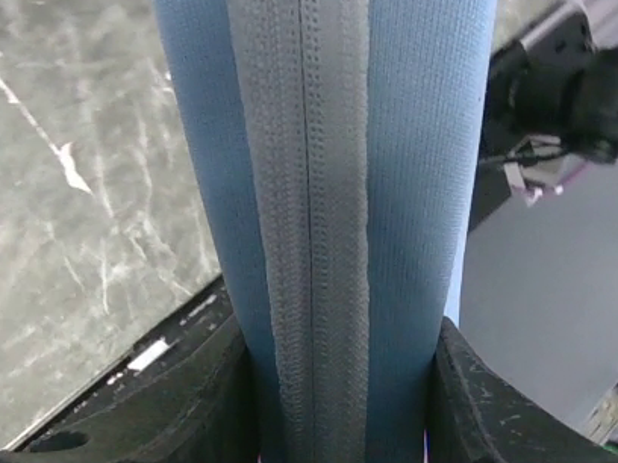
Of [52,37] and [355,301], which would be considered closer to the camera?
[355,301]

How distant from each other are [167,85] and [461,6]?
14.64 inches

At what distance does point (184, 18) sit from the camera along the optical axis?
82 mm

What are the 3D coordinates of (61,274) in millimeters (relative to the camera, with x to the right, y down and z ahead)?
(-153, 27, 426)

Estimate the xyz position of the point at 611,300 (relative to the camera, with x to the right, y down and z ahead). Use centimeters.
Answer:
(37.4, 8.5, 77.0)

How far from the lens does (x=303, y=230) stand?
88 millimetres

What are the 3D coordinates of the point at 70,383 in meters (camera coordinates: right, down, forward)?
(-0.156, 0.101, 0.447)

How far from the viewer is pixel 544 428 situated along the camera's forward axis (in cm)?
8.0

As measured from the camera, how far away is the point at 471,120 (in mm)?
89

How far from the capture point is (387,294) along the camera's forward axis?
0.094 m

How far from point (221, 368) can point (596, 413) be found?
85.1 cm

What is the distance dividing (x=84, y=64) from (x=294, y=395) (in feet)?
1.139

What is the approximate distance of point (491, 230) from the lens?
61.8 cm

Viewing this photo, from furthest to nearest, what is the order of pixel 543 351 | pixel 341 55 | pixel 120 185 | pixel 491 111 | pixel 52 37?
pixel 543 351, pixel 491 111, pixel 120 185, pixel 52 37, pixel 341 55

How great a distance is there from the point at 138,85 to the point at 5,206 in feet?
0.347

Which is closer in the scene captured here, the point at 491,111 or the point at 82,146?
the point at 82,146

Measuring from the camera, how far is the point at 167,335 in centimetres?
47.4

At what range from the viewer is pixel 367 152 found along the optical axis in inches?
3.26

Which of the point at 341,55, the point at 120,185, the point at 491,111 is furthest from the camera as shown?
the point at 491,111

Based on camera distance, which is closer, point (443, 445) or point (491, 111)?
point (443, 445)

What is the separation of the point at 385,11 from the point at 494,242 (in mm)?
579

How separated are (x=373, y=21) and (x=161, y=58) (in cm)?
37.0

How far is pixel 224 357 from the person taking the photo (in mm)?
111
